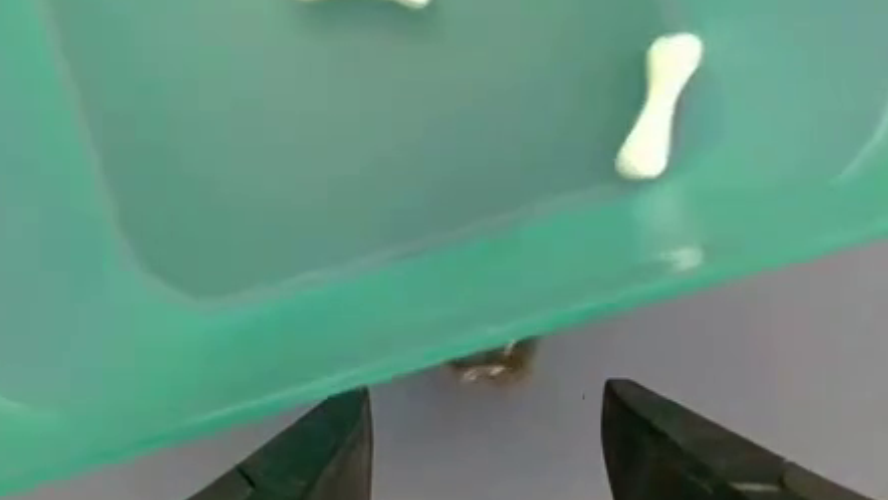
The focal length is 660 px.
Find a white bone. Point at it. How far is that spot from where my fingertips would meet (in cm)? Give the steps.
Where the fingertips would meet: at (482, 423), depth ~ 10.9 cm
White bone: at (676, 51), depth ~ 11.6 cm
Ahead = object depth - fingertip depth = 11.6 - 10.9 = 0.7 cm
Right of the fingertips ~ 3.5 cm
Down from the fingertips ~ -6.5 cm
Straight-line distance = sqrt(ahead**2 + right**2 + down**2) = sqrt(0.7**2 + 3.5**2 + (-6.5)**2) = 7.4 cm
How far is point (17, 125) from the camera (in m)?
0.12
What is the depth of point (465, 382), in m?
0.13
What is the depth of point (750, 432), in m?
0.13
